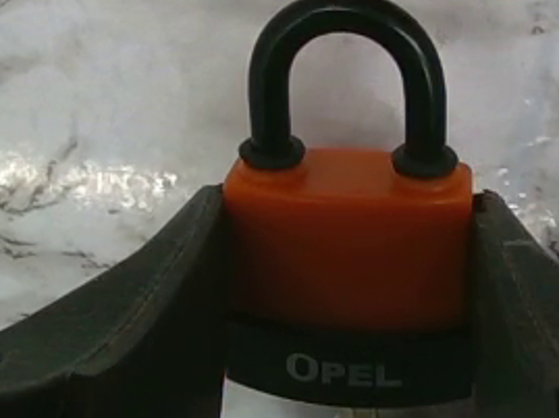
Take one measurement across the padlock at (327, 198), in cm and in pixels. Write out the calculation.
Physical size ≈ 4.0 cm
Edge pixels: (225, 198), (472, 198)
Size in the image = 472 - 225 = 247 px
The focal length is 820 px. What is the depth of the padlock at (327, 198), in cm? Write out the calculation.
Distance from the camera = focal length · physical size / size in the image = 820 · 4.0 / 247 = 13.3 cm
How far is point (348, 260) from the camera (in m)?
0.13
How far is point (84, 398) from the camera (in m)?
0.07
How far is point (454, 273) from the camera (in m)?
0.13
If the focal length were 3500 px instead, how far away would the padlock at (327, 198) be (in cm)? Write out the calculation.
Distance from the camera = focal length · physical size / size in the image = 3500 · 4.0 / 247 = 56.7 cm
